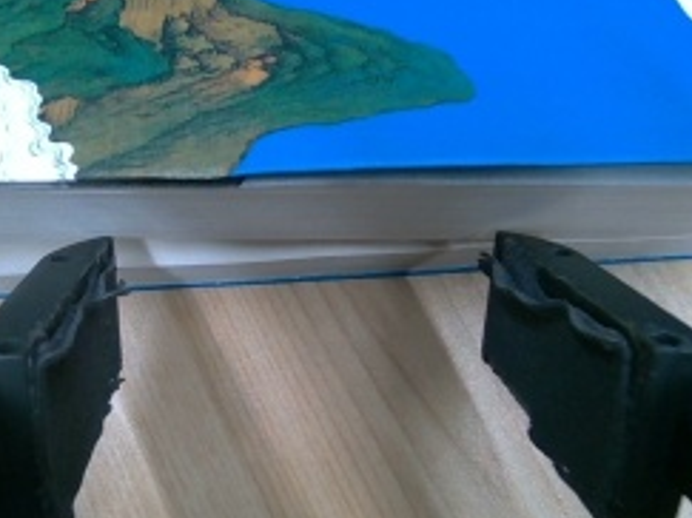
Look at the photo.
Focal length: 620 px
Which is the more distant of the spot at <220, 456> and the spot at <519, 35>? the spot at <220, 456>
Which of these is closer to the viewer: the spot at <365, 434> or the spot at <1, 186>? the spot at <1, 186>
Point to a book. <289, 29>
